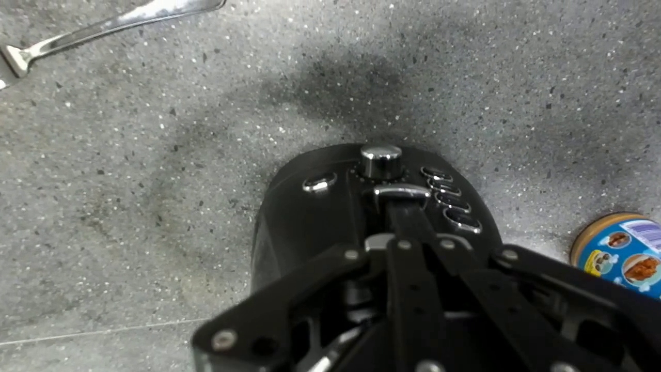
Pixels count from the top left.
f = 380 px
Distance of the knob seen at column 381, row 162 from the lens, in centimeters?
about 19.8 centimeters

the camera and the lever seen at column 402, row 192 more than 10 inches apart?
no

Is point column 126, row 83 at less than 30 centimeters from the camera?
yes

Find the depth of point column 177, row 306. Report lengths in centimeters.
about 32.6 centimeters

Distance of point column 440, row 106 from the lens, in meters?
about 0.268 meters

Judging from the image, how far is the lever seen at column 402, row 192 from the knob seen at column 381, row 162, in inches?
about 1.0 inches

